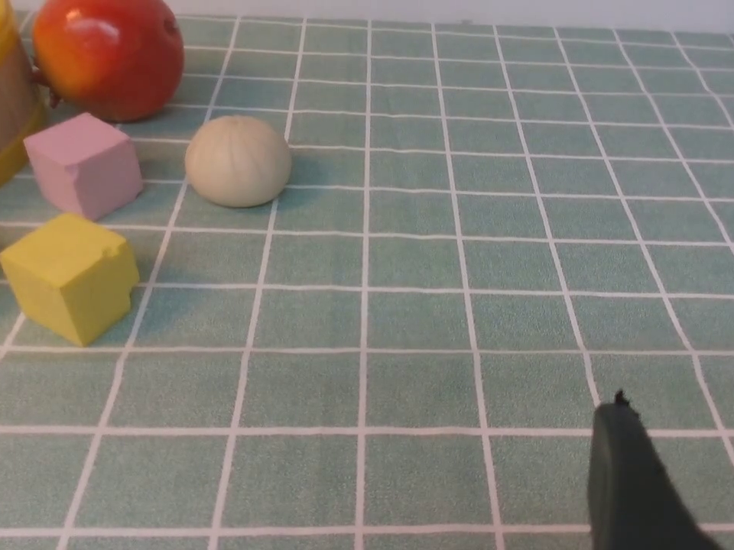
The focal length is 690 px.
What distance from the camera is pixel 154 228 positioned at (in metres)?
0.357

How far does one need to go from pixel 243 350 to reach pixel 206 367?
0.056 feet

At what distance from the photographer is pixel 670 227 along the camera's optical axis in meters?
0.366

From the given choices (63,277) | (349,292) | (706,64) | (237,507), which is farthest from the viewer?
(706,64)

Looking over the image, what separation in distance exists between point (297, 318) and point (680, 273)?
0.192 m

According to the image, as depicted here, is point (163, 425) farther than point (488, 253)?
No

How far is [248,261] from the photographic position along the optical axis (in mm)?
341

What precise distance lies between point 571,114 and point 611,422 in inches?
15.14

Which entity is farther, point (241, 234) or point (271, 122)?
point (271, 122)

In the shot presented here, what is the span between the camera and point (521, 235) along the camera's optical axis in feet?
1.180

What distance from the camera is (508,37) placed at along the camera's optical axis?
0.528 m

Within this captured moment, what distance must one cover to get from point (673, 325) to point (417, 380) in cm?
12.6

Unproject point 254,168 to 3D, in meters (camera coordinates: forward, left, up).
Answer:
(0.354, 0.056, 0.053)

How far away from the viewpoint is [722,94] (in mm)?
473

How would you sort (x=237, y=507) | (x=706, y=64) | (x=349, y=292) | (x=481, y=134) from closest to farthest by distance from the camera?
(x=237, y=507)
(x=349, y=292)
(x=481, y=134)
(x=706, y=64)

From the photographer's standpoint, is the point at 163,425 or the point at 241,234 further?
the point at 241,234

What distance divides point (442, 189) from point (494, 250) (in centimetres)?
5.6

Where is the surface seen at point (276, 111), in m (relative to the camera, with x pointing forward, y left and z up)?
(0.441, 0.056, 0.102)

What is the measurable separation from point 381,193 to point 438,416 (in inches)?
5.90

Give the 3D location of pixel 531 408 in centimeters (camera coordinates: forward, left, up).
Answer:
(27.9, -6.7, -5.5)

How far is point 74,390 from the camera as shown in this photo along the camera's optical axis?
0.284 m

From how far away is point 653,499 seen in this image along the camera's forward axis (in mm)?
81

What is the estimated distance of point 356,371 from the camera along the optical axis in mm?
292
